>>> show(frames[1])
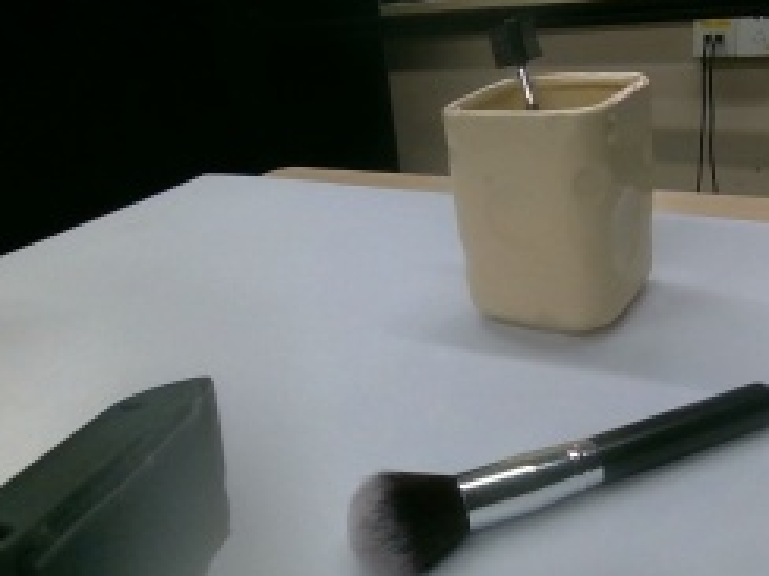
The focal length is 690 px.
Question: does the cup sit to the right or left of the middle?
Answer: Right

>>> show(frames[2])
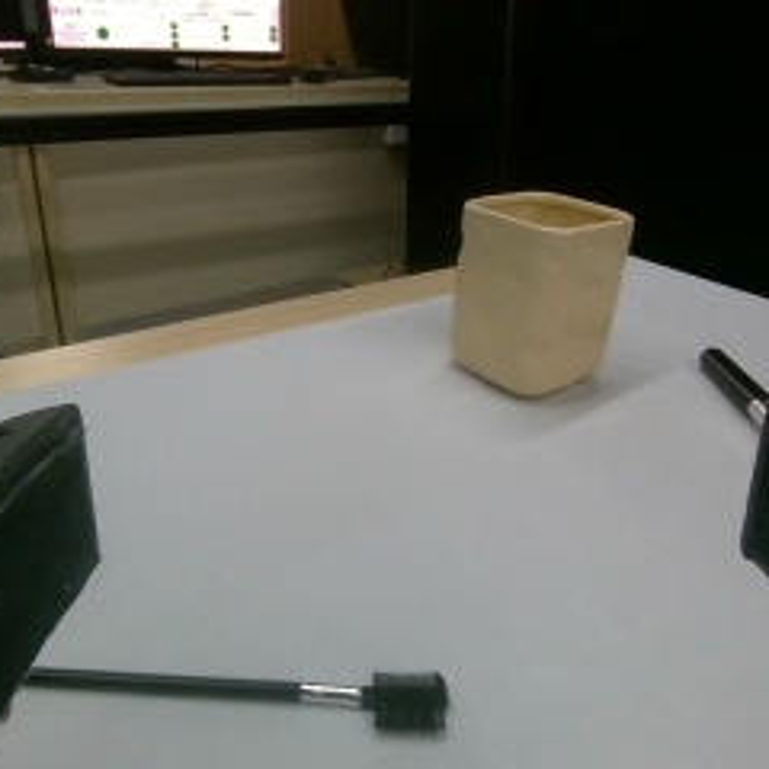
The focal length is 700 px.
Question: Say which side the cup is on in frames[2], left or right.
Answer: Right

